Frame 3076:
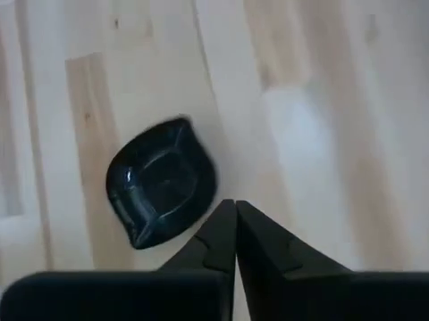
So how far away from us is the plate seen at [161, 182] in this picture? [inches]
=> 9.1
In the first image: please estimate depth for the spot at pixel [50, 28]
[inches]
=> 11.4
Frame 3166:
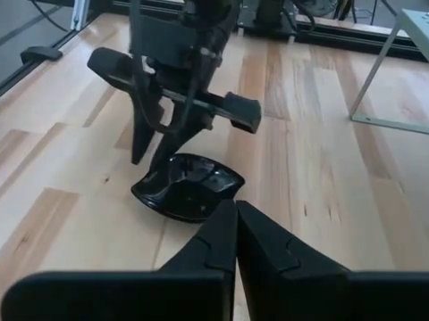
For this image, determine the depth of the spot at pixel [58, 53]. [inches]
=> 19.0
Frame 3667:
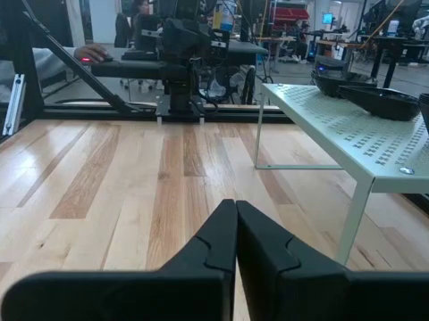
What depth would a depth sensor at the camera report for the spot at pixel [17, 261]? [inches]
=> 11.8
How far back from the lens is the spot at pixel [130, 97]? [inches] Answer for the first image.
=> 10.7
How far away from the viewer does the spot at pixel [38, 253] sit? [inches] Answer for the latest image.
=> 12.3
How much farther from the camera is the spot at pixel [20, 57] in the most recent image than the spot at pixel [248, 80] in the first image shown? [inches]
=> 15.4
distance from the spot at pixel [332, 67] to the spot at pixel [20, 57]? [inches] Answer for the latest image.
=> 26.2
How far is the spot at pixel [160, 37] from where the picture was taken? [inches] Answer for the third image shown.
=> 21.7
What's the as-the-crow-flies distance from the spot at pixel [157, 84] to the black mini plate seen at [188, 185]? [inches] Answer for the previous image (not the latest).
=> 4.1
